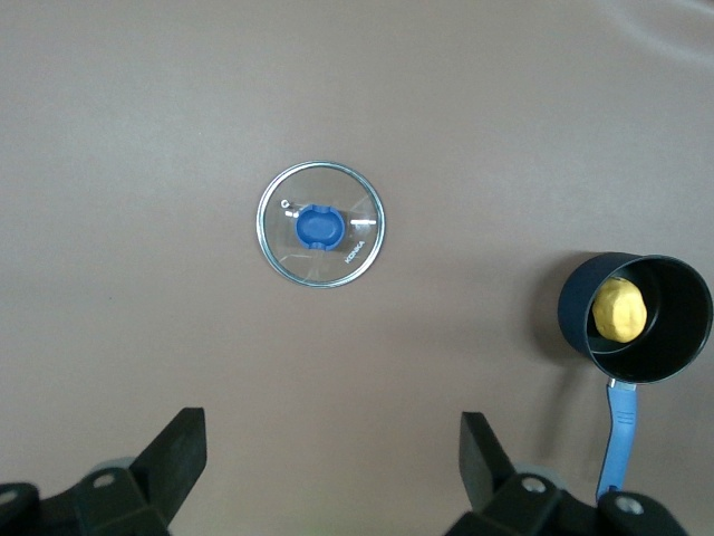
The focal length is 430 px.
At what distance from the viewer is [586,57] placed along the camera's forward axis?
57.5 cm

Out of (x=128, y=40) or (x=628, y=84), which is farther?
(x=628, y=84)

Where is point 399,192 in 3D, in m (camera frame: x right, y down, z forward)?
(0.054, -0.110, 0.592)

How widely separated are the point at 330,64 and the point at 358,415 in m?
0.491

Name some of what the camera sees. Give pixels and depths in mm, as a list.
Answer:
- lid [321,227]: 539 mm
- pot [573,325]: 574 mm

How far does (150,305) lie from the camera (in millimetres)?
600

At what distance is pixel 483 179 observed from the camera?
0.594 meters

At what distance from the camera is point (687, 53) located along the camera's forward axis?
1.903 feet

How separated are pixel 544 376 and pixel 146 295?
58.8 cm

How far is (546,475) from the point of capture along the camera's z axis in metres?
0.669

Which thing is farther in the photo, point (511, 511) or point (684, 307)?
point (684, 307)

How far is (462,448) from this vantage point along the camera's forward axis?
147 mm

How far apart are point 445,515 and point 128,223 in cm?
63.8

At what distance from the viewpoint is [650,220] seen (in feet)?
2.012

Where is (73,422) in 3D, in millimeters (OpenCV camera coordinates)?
(-417, 217, 622)

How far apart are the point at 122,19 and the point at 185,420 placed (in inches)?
23.53

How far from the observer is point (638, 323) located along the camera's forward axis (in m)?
0.564

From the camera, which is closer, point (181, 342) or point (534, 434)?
point (181, 342)
